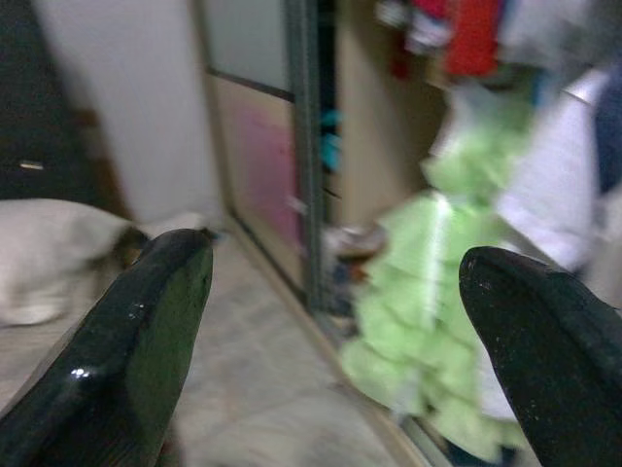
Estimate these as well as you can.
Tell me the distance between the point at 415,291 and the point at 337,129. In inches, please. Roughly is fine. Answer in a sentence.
The distance separating the point at 415,291 and the point at 337,129 is roughly 18 in.
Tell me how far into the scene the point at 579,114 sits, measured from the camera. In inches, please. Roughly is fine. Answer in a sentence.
Seen from the camera, the point at 579,114 lies at a depth of 16 in.
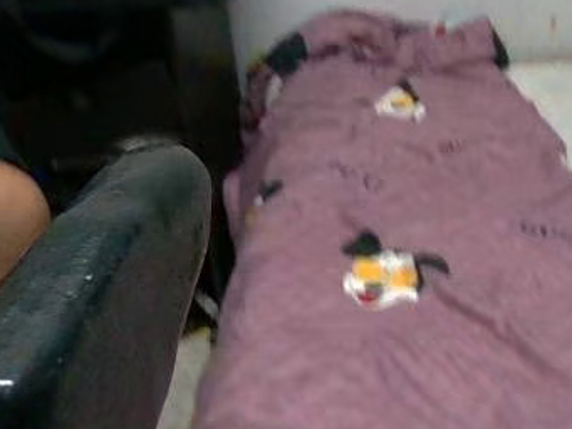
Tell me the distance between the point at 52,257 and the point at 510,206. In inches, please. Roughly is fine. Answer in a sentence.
The distance separating the point at 52,257 and the point at 510,206 is roughly 32 in.
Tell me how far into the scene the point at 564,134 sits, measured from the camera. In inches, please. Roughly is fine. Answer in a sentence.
Seen from the camera, the point at 564,134 lies at a depth of 40 in.
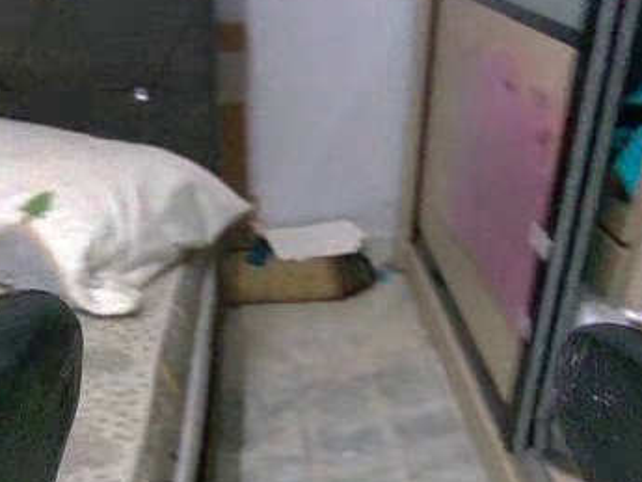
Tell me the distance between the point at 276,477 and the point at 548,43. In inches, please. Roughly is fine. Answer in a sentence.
The distance separating the point at 276,477 and the point at 548,43 is roughly 29 in.
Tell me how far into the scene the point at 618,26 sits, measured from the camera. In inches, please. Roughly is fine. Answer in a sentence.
Seen from the camera, the point at 618,26 lies at a depth of 36 in.
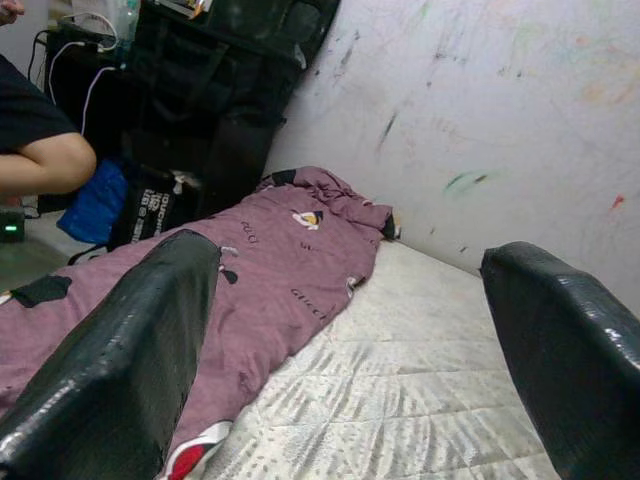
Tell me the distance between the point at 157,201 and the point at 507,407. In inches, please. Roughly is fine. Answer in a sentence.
The distance separating the point at 157,201 and the point at 507,407 is roughly 43 in.
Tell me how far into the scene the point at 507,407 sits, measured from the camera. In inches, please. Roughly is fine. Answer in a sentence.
Seen from the camera, the point at 507,407 lies at a depth of 29 in.
